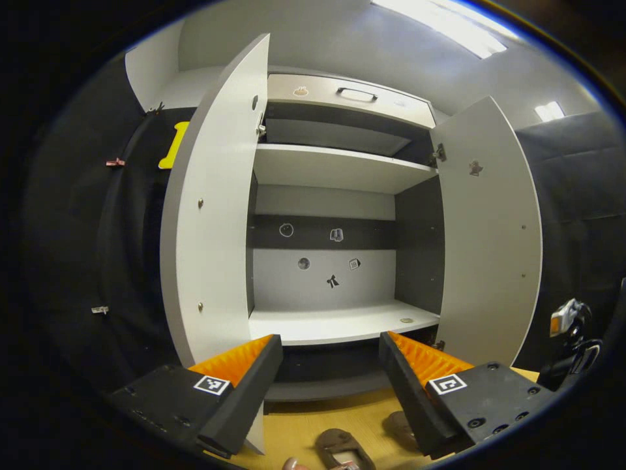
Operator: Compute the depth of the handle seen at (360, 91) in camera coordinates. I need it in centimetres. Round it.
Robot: 46 cm
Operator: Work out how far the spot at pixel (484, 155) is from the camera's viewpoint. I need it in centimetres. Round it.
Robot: 31 cm
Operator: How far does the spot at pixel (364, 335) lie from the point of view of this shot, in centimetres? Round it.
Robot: 39 cm
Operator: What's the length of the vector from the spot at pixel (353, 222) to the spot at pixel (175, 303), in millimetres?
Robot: 628 mm
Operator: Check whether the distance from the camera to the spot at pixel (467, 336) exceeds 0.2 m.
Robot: Yes
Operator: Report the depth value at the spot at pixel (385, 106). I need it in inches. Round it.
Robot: 19 in
